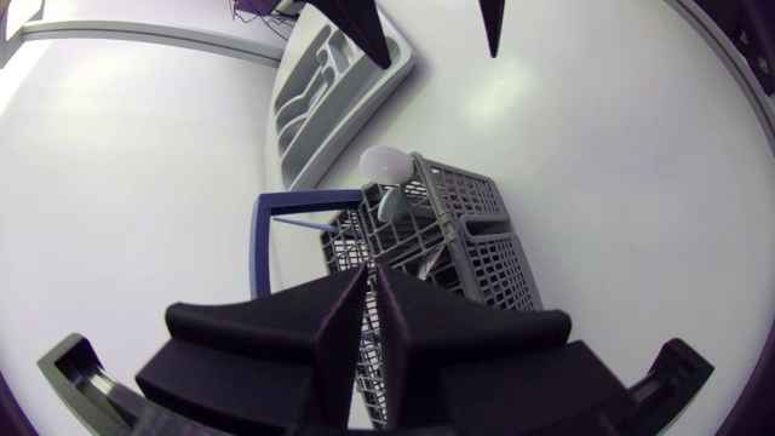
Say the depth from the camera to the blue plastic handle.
0.17 metres
